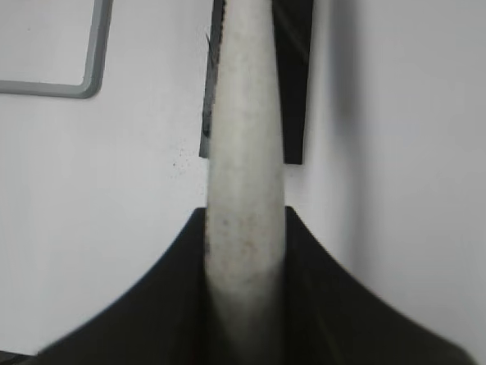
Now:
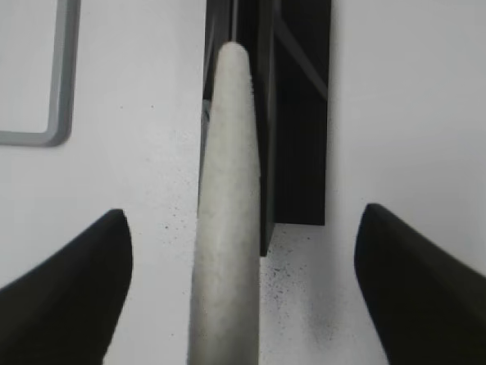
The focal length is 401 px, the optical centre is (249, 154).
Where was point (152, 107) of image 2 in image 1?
[166, 68]
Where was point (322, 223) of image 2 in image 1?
[300, 163]
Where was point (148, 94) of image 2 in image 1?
[164, 58]
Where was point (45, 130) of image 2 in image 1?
[81, 82]
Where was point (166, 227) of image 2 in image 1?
[174, 164]
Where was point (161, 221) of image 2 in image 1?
[170, 160]
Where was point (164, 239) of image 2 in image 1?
[171, 174]
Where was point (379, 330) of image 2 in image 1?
on the gripper
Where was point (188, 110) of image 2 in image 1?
[196, 71]
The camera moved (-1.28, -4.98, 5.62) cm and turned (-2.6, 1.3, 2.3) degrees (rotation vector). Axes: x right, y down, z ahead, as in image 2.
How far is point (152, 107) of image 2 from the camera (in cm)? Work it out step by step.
Same point in image 1: (166, 68)
Lens distortion: small
With the camera's turn undone = (166, 68) rotated by (2.6, -1.3, -2.3) degrees = (152, 52)
Parallax in y = 52 − 107 = -55 px
Pixels from centre = 52 − 154 = -102 px
Depth = (focal length × move down − pixels from centre × move ahead) ÷ parallax = (401 × (-4.98) − (-102) × 5.62) ÷ (-55) = (-1996.98 − (-573.24)) ÷ (-55) = -1423.74 ÷ (-55) = 25.9 cm
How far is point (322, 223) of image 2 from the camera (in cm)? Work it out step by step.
Same point in image 1: (300, 163)
Lens distortion: small
With the camera's turn undone = (300, 163) rotated by (2.6, -1.3, -2.3) degrees = (291, 143)
Parallax in y = 143 − 223 = -80 px
Pixels from centre = 143 − 154 = -11 px
Depth = (focal length × move down − pixels from centre × move ahead) ÷ parallax = (401 × (-4.98) − (-11) × 5.62) ÷ (-80) = (-1996.98 − (-61.82)) ÷ (-80) = -1935.16 ÷ (-80) = 24.2 cm
